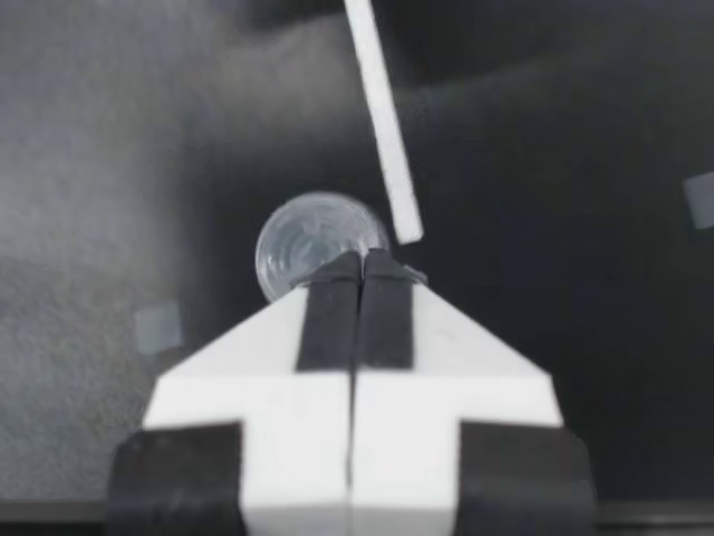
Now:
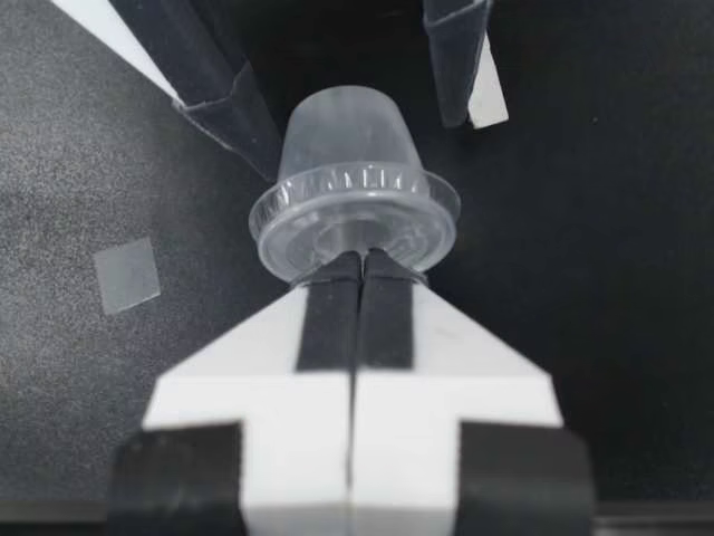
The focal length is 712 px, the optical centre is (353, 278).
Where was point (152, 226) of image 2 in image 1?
[178, 293]
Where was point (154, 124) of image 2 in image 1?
[184, 223]
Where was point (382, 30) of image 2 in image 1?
[344, 171]
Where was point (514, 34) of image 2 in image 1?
[430, 179]
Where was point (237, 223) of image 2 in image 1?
[239, 294]
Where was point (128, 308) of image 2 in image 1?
[158, 351]
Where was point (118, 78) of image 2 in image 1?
[160, 190]
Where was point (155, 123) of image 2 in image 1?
[185, 222]
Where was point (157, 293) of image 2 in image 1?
[180, 340]
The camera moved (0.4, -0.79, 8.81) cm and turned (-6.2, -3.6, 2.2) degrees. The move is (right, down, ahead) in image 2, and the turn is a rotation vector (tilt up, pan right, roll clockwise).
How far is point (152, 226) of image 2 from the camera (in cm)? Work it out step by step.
Match in image 1: (178, 293)
Lens distortion: small
Corrected for the turn = (178, 293) rotated by (6.2, 3.6, -2.2) degrees = (224, 222)
Shift in x = 224 - 152 = 72 px
Pixels from centre = 224 - 353 = -129 px
Depth = (focal length * move right - pixels from centre * move ahead) / shift = (712 * 0.4 - (-129) * 8.81) / 72 = (284.8 - (-1136.49)) / 72 = 1421.29 / 72 = 19.7 cm
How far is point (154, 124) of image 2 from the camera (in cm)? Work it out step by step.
Match in image 1: (184, 223)
Lens distortion: small
Corrected for the turn = (184, 223) rotated by (6.2, 3.6, -2.2) degrees = (225, 151)
Shift in x = 225 - 154 = 71 px
Pixels from centre = 225 - 353 = -128 px
Depth = (focal length * move right - pixels from centre * move ahead) / shift = (712 * 0.4 - (-128) * 8.81) / 71 = (284.8 - (-1127.68)) / 71 = 1412.48 / 71 = 19.9 cm
